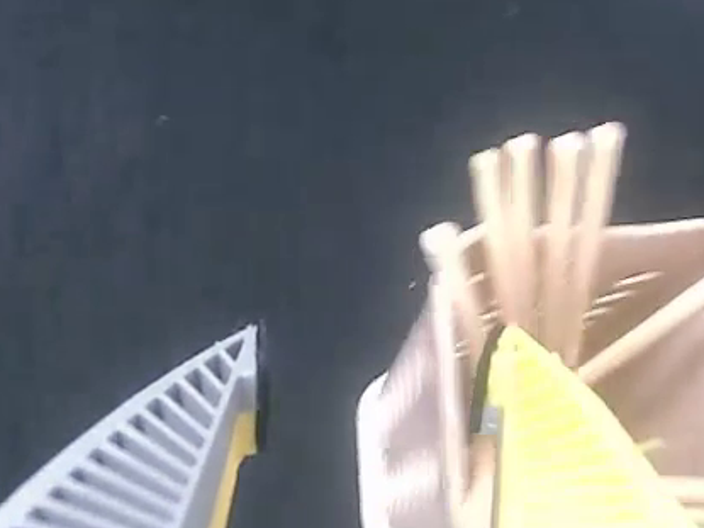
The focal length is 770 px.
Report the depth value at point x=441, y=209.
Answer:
34.2 centimetres
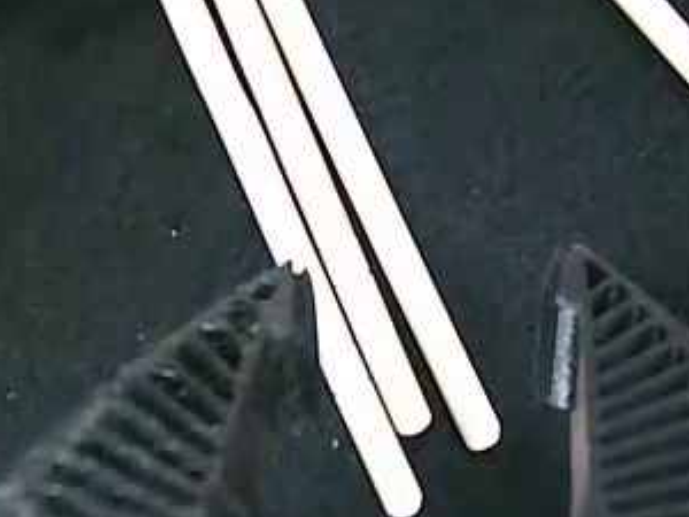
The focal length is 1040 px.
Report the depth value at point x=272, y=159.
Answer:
15.7 centimetres
